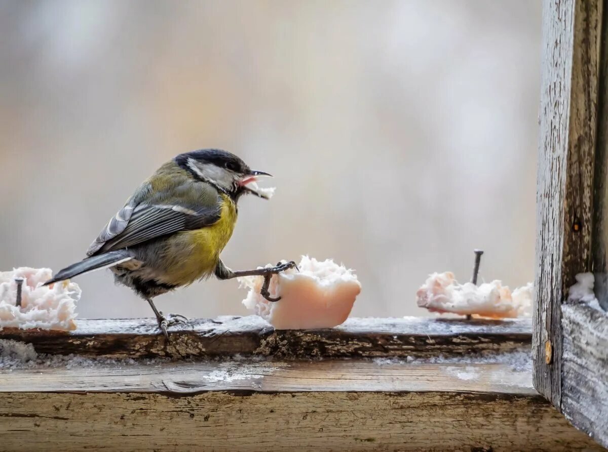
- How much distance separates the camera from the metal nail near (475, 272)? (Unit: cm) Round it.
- 49 centimeters
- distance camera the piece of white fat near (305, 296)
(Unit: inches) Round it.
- 18 inches
